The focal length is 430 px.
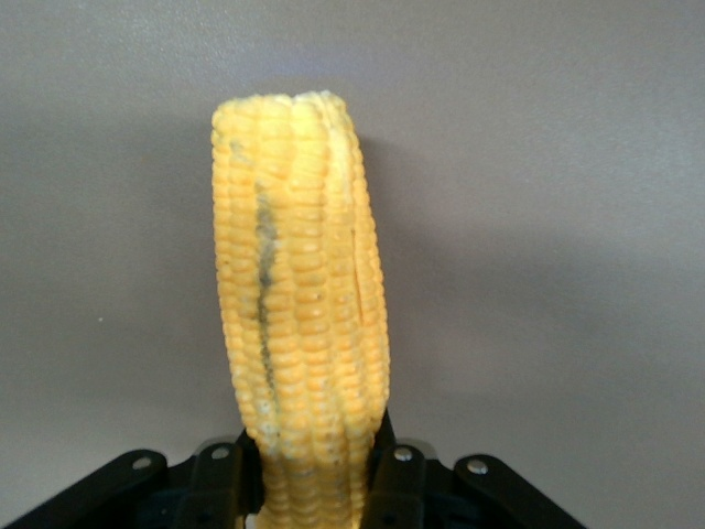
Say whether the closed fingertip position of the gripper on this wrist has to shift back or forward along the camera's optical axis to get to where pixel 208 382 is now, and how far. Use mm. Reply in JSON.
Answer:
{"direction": "forward", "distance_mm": 20}

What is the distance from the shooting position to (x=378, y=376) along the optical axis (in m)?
0.131

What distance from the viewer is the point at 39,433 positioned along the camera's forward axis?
19.1 cm

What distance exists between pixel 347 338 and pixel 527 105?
0.353 feet

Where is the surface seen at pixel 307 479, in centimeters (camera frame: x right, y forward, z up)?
(-1.4, 12.4, -6.3)

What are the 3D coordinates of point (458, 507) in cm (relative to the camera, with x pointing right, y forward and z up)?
(2.5, 10.4, -5.9)

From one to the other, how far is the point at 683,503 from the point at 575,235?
0.148 metres

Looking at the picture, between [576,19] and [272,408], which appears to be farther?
[576,19]

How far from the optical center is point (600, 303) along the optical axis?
0.575 feet

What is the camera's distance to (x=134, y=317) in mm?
176

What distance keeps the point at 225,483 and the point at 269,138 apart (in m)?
0.087

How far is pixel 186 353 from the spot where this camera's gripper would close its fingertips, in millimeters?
67

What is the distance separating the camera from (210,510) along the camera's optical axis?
0.089 m

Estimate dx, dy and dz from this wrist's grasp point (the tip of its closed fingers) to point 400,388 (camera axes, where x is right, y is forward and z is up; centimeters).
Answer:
(3.0, 2.1, 0.7)

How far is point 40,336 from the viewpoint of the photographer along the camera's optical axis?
0.178m

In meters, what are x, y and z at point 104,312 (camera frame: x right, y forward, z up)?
(-0.104, 0.175, -0.019)

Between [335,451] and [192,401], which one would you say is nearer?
[335,451]

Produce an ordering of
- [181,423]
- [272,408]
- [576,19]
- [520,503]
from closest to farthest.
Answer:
[520,503] → [272,408] → [576,19] → [181,423]

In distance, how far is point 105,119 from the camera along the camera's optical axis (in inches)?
6.10

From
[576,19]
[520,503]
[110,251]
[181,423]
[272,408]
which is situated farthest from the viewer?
[181,423]

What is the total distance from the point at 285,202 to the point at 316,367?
0.047 meters

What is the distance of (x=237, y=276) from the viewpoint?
0.379 feet

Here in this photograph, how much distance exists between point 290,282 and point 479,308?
3.63 inches

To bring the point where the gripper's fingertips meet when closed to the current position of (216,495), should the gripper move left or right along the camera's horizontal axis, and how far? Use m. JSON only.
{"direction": "left", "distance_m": 0.020}

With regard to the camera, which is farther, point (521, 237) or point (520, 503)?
point (521, 237)

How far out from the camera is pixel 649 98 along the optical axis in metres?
0.154
